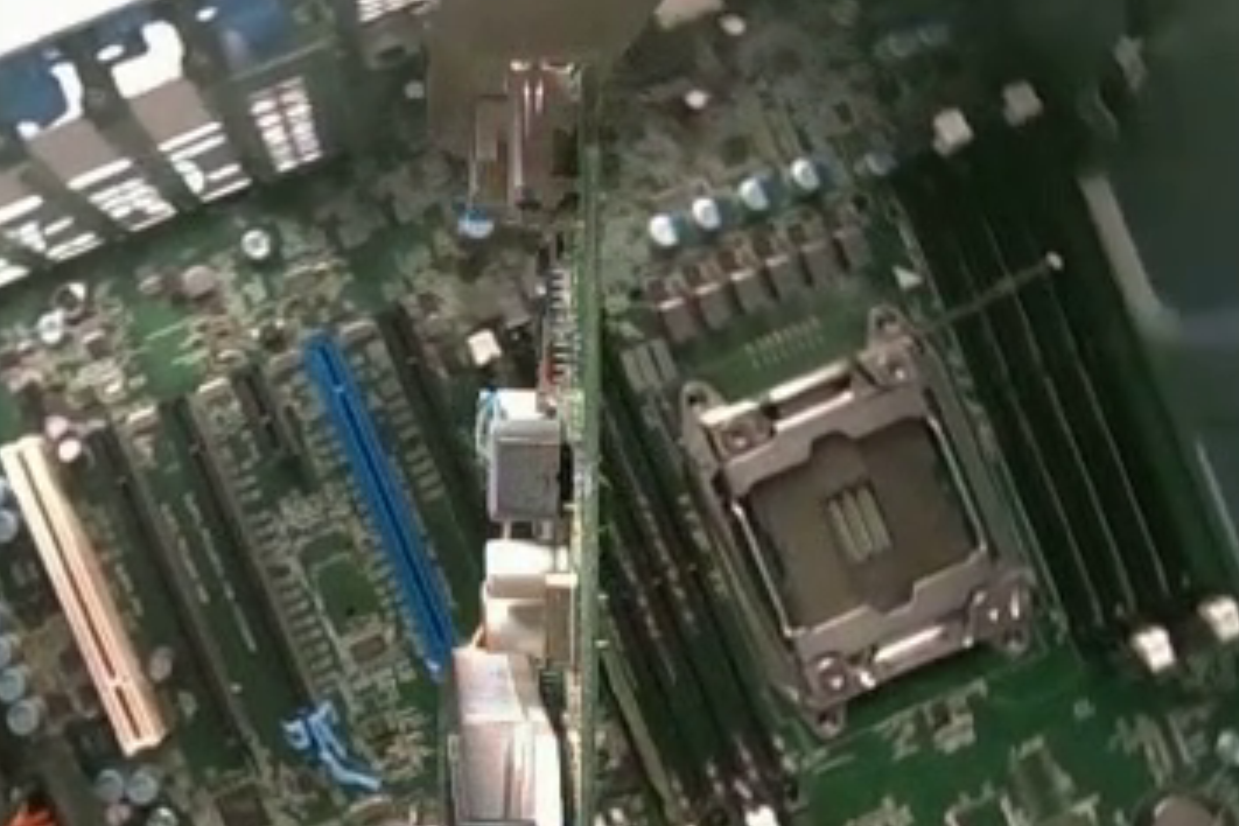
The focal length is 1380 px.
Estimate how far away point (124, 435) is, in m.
0.365
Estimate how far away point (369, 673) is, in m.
0.369
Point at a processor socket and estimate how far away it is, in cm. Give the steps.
Position in the image: (859, 537)
Edge pixels: (794, 380), (924, 663)
Apparent span = sqrt((924 - 794)**2 + (663 - 380)**2) = 311 px
Physical span ~ 8.4 cm
Depth = focal length * physical span / apparent span = 1380 * 8.4 / 311 = 37.3 cm
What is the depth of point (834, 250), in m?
0.371
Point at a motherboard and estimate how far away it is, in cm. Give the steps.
Position in the image: (929, 715)
Edge pixels: (40, 766), (1150, 378)
Apparent span = sqrt((1150 - 40)**2 + (766 - 378)**2) = 1176 px
Physical span ~ 31.4 cm
Depth = focal length * physical span / apparent span = 1380 * 31.4 / 1176 = 36.8 cm
